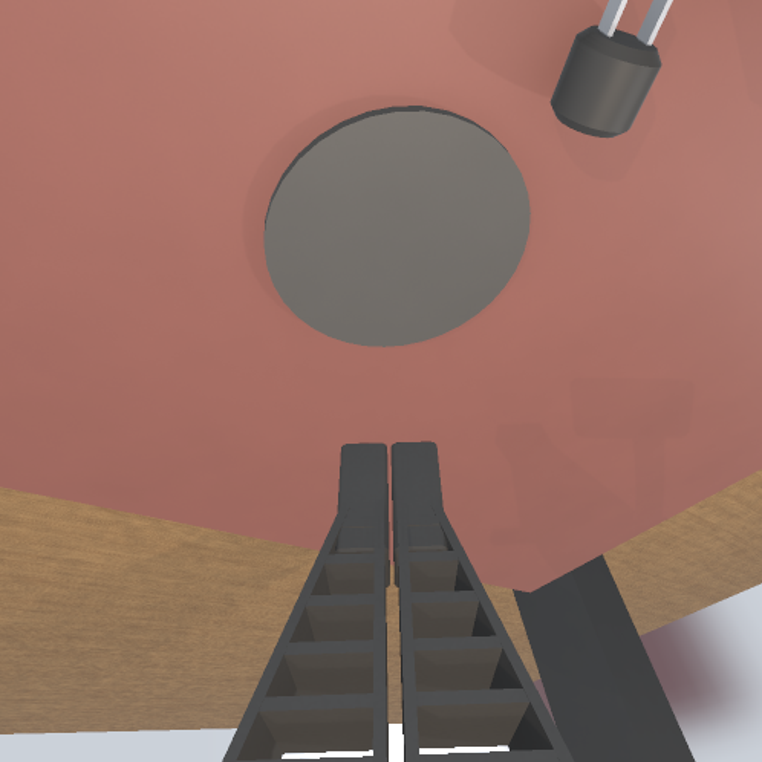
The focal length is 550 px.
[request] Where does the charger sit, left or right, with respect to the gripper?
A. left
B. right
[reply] B
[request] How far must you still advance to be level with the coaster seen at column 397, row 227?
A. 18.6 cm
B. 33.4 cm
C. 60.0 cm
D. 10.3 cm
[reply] D
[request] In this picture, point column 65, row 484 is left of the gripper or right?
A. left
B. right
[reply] A
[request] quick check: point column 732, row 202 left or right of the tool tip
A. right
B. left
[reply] A
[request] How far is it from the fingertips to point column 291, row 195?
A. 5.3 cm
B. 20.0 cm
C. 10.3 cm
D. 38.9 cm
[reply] C
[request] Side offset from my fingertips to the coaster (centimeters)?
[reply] right 0.5 cm
